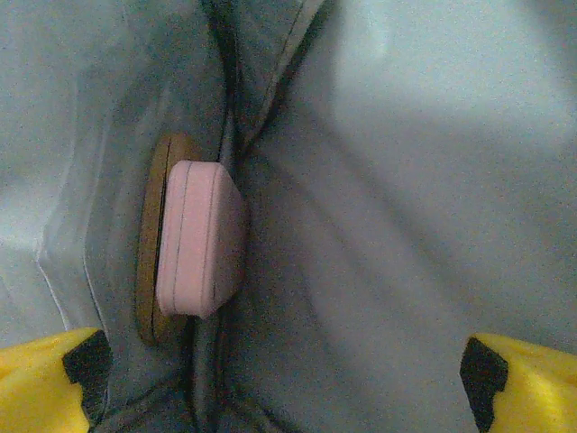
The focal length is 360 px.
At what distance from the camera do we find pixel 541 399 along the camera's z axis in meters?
0.067

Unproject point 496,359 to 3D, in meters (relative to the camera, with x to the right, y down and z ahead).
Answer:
(0.049, 0.032, 0.080)

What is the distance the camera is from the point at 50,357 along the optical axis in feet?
0.242

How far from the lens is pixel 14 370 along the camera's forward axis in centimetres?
6.9

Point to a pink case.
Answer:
[198,239]

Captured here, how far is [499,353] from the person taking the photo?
0.260 feet

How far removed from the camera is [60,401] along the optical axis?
7.6 centimetres

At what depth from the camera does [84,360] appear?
0.274 ft

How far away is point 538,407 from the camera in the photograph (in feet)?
0.222

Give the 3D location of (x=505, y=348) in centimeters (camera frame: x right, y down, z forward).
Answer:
(5.1, 2.9, 8.0)

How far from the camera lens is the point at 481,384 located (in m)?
0.086
